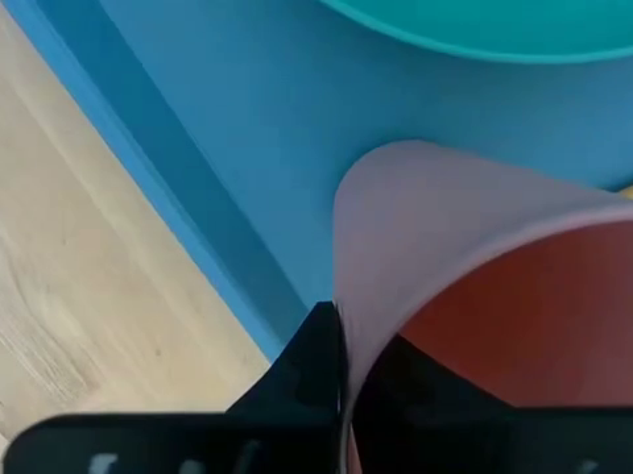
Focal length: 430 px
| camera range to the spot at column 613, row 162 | 154 millimeters |
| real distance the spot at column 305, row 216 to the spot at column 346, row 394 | 98 millimeters |
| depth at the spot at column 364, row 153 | 156 millimeters |
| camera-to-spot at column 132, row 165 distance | 144 millimeters |
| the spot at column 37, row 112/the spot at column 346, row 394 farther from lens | The spot at column 37, row 112 |
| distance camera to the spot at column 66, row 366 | 202 millimeters |
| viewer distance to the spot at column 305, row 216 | 166 millimeters |
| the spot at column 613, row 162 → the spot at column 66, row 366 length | 249 millimeters |
